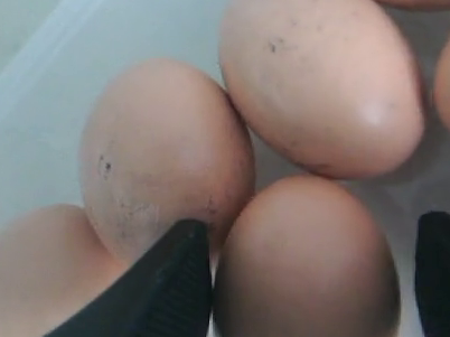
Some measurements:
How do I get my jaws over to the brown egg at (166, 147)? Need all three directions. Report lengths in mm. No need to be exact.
Left: 33 millimetres, then up: 21 millimetres, then forward: 13 millimetres
